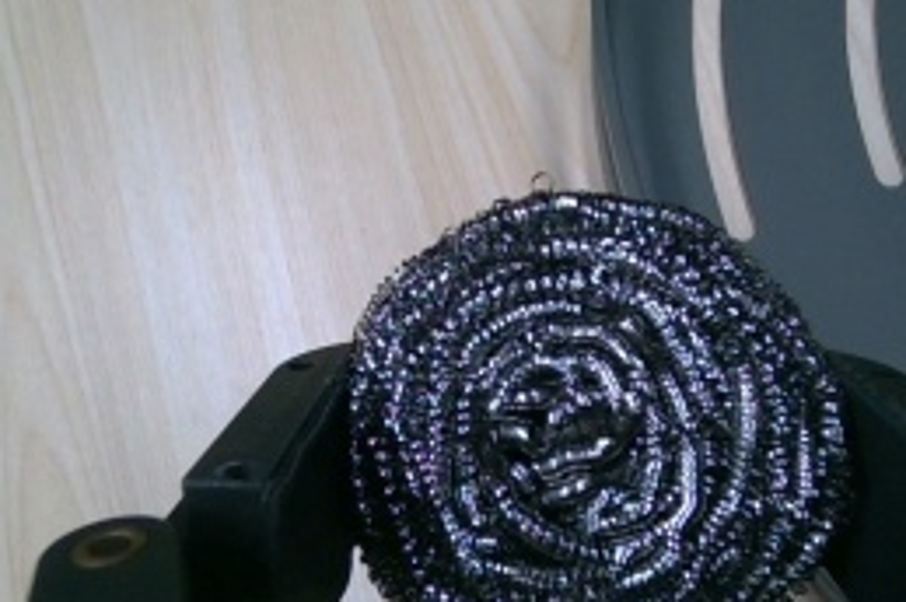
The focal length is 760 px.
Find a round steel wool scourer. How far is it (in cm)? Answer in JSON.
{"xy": [603, 446], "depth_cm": 6.8}
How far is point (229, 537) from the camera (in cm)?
6.5
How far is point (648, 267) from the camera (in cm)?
7.1
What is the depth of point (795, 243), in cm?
19.0
